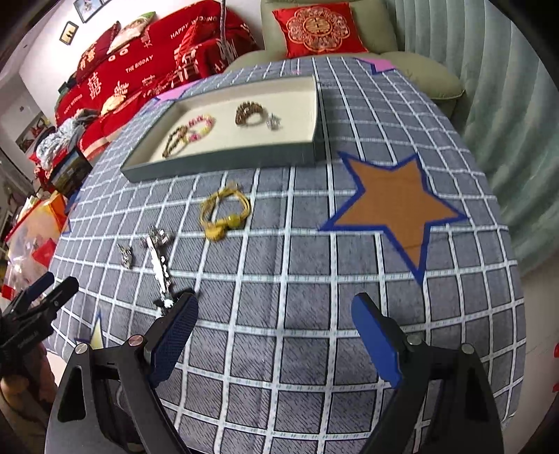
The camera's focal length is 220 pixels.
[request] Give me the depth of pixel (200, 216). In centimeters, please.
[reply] The distance from the camera to pixel (200, 216) is 21.7 centimeters.
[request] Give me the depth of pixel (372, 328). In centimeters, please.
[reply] Pixel (372, 328) is at a depth of 8.1 centimeters.
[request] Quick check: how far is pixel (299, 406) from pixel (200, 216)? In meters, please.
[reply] A straight line from pixel (299, 406) to pixel (200, 216) would be 0.199 meters long.
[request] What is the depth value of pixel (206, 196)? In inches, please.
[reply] Along the camera's viewing axis, pixel (206, 196) is 9.1 inches out.
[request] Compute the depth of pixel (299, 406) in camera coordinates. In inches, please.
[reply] Pixel (299, 406) is at a depth of 4.8 inches.
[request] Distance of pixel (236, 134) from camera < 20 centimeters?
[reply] no
